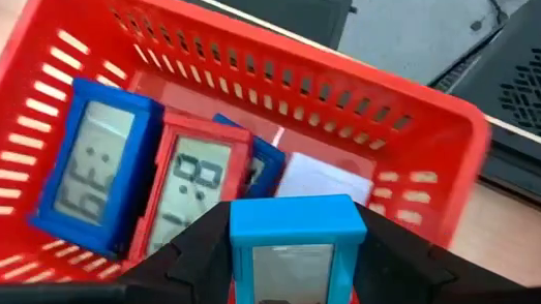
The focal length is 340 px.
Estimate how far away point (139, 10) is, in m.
0.12
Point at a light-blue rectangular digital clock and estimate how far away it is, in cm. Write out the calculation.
Pixel: (298, 235)
Opposite edges: (234, 268), (354, 268)
Span in pixels = 354 - 234 = 120 px
Actual span ≈ 3.3 cm
Depth = focal length · actual span / span in pixels = 340 · 3.3 / 120 = 9.3 cm
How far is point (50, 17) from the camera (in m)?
0.12
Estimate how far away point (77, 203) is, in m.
0.14
